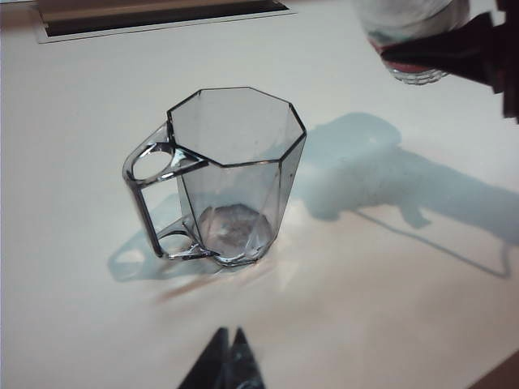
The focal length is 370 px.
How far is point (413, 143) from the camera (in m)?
0.389
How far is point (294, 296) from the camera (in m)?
0.252
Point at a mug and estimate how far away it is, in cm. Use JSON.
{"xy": [233, 141], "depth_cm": 25.7}
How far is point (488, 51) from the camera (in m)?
0.229
